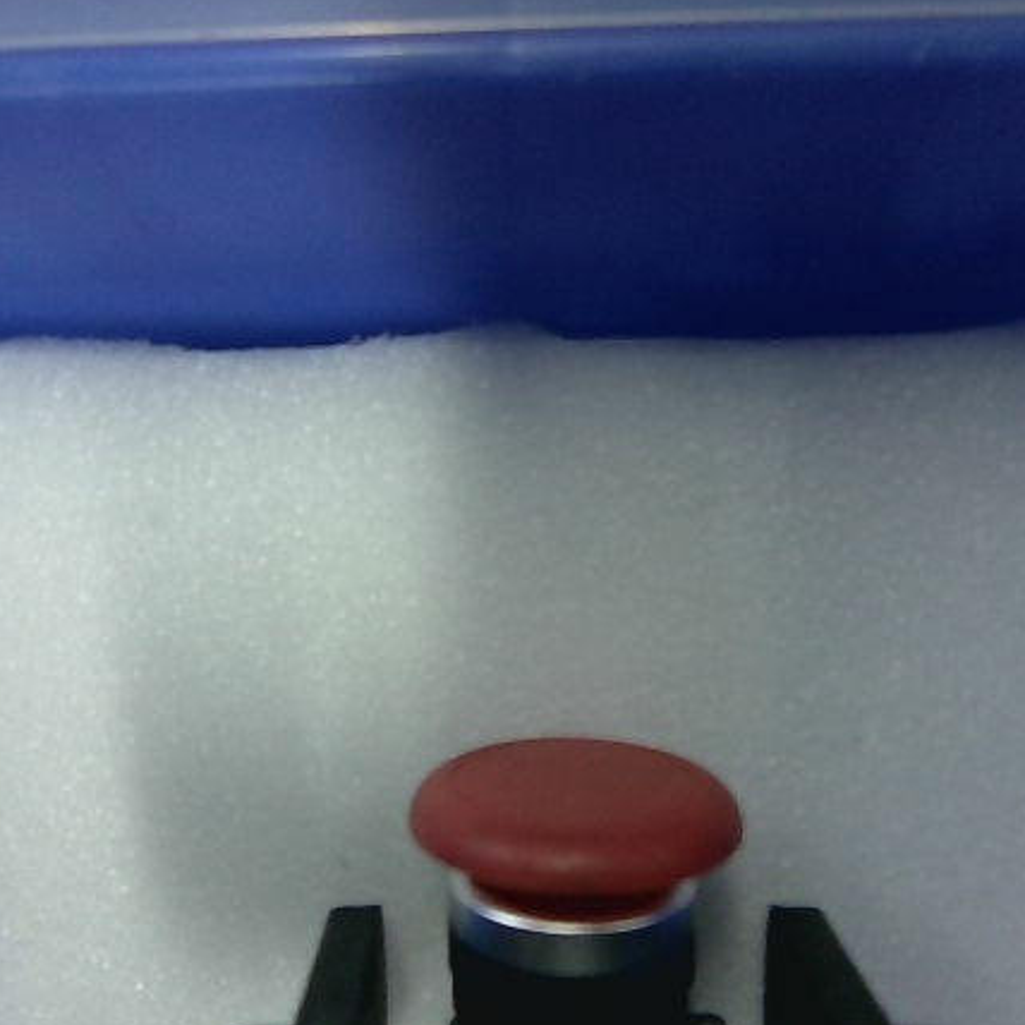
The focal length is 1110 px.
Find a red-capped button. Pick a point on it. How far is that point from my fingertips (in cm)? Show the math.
Where the fingertips would meet: at (590, 962), depth ≈ 16.0 cm
Red-capped button: at (573, 829), depth ≈ 13.3 cm
Forward = object depth - fingertip depth = 13.3 - 16.0 = -2.7 cm
Right of the fingertips ≈ -0.4 cm
Down from the fingertips ≈ -2.6 cm
Total distance = sqrt(forward^2 + right^2 + down^2) = sqrt((-2.7)^2 + (-0.4)^2 + (-2.6)^2) = 3.8 cm
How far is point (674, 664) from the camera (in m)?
0.167
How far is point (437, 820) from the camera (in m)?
0.139
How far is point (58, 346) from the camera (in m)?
0.166
